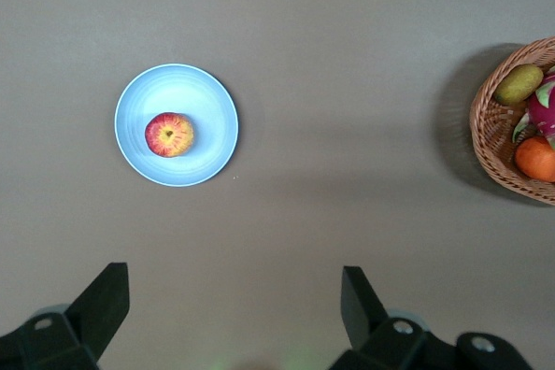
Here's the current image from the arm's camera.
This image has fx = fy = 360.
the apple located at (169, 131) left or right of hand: Left
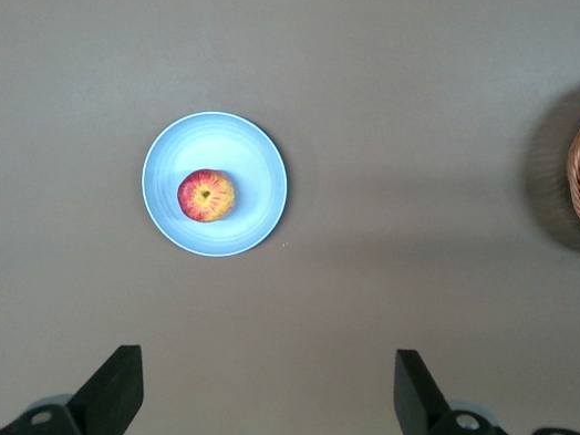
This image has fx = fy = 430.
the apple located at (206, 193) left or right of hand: Left
